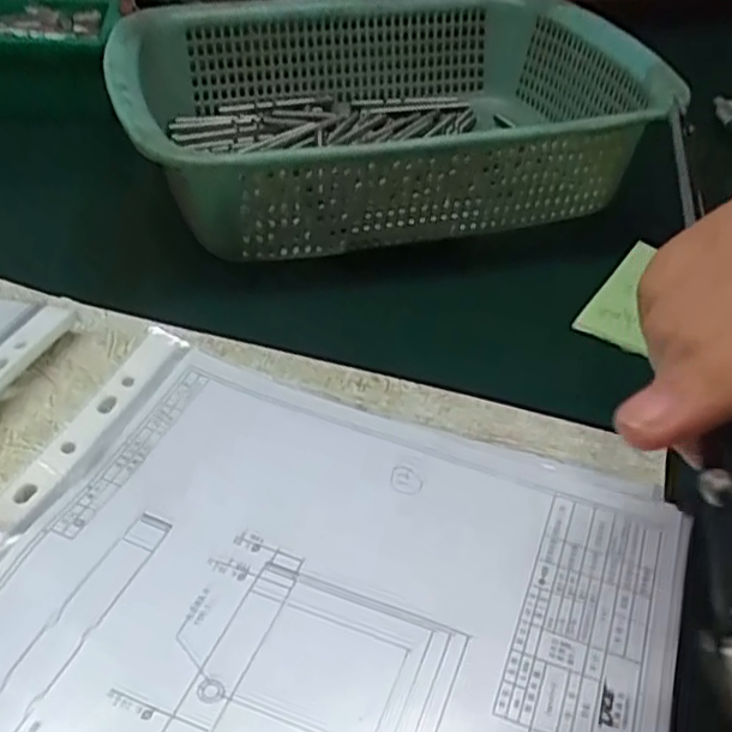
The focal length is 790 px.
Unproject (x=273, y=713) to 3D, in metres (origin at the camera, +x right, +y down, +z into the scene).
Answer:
(-0.027, 0.102, 0.229)

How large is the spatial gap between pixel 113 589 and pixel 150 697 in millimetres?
39

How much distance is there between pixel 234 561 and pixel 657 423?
15.8 centimetres

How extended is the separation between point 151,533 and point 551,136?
0.262 meters

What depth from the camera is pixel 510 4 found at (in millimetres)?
515

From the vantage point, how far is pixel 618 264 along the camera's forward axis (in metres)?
0.453

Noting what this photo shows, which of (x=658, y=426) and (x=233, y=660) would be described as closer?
(x=658, y=426)

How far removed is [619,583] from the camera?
271 mm

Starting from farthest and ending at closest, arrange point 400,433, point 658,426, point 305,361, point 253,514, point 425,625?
point 305,361 → point 400,433 → point 253,514 → point 425,625 → point 658,426

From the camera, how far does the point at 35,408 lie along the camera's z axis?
12.79 inches

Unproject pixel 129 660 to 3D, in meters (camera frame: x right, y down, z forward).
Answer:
(-0.072, 0.089, 0.239)

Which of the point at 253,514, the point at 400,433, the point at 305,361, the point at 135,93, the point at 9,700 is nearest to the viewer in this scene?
the point at 9,700

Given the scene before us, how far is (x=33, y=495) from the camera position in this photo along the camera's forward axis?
28.2 centimetres

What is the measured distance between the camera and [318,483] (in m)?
0.298

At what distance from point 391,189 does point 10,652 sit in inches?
10.31

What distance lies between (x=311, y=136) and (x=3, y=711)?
356mm

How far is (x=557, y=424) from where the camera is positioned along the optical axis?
332 mm

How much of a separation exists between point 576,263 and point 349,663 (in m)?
0.290

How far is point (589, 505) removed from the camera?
295 millimetres

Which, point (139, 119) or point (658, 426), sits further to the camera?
point (139, 119)

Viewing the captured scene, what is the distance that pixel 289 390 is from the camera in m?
0.338

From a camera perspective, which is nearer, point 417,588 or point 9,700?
point 9,700

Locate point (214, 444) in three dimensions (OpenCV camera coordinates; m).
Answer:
(-0.059, 0.031, 0.308)
